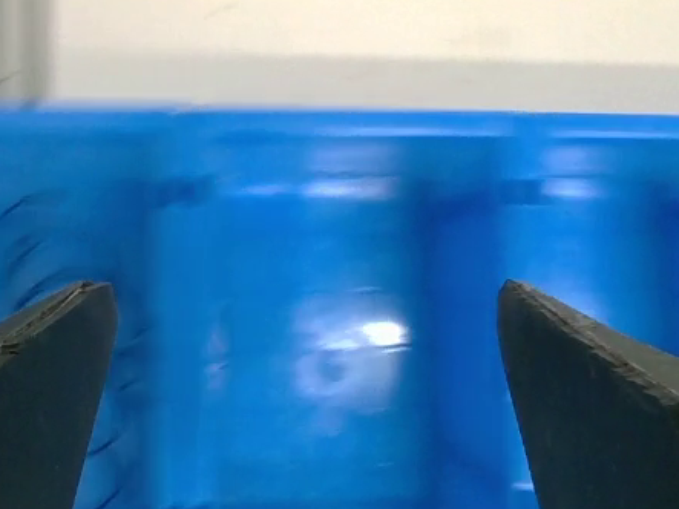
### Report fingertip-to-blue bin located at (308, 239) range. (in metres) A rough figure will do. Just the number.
0.25

